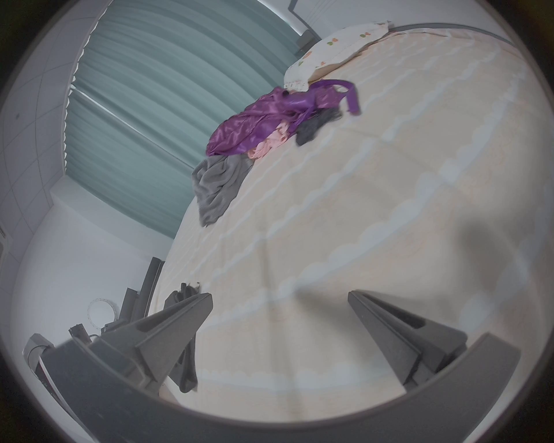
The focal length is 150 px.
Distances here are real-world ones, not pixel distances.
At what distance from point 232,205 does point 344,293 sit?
309 mm

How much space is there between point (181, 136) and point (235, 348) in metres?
1.795

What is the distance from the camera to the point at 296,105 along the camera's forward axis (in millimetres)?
240

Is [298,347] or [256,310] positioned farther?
[256,310]

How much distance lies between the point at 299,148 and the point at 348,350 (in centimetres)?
26.6

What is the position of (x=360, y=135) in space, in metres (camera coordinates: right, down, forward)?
(0.098, -0.101, 0.145)

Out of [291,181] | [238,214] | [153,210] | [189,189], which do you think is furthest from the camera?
[153,210]

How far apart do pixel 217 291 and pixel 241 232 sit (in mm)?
102

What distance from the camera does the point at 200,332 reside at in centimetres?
19.6

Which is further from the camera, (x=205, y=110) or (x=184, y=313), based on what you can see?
(x=205, y=110)

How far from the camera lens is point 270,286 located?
14.3 centimetres

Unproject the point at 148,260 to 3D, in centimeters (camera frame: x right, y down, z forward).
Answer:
(-221.7, 66.1, 205.5)

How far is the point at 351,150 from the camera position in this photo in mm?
146

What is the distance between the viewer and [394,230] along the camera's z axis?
85 mm

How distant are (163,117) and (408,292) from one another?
1.910m

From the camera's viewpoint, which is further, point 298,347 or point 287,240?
point 287,240

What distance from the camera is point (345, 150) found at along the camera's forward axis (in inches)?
6.04

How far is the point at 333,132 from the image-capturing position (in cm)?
18.5

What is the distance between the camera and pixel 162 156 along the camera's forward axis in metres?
1.371

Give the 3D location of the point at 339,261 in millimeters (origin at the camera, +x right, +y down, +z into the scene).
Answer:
(48, 30, 106)

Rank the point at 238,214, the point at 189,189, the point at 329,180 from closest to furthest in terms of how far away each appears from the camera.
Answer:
1. the point at 329,180
2. the point at 238,214
3. the point at 189,189

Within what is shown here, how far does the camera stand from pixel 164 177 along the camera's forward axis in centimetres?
157.5

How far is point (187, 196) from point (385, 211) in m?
2.187
